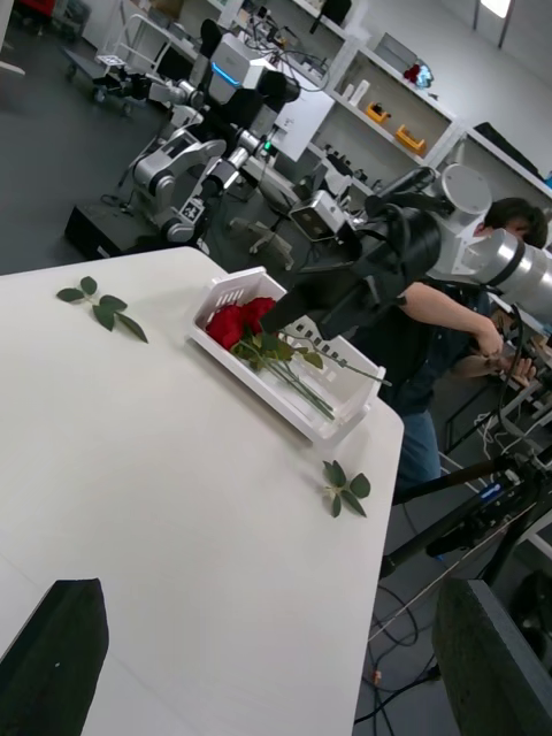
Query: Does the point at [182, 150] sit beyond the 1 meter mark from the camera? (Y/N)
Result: Y
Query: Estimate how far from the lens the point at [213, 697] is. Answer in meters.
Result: It's 0.418 meters away.
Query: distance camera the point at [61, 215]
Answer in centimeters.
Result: Roughly 251.2 centimeters from the viewpoint.
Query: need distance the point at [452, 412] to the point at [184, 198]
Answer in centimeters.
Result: Close to 280.0 centimeters.
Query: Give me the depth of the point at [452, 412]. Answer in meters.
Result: The point at [452, 412] sits about 3.849 meters away.
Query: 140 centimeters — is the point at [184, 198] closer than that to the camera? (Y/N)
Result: N
